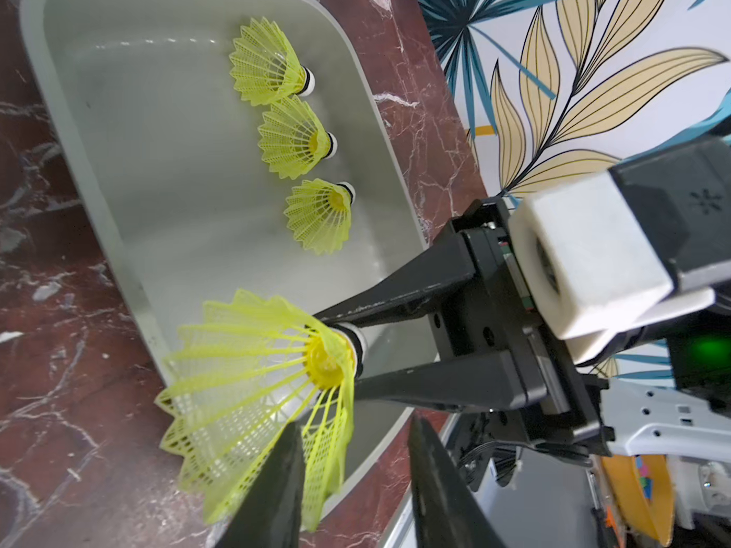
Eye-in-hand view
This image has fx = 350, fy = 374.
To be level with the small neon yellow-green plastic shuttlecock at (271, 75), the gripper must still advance 28.5 centimetres.
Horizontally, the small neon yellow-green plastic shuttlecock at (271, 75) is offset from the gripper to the left.
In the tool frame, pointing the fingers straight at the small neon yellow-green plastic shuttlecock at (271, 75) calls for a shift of 7.7 centimetres to the left and 6.4 centimetres up.
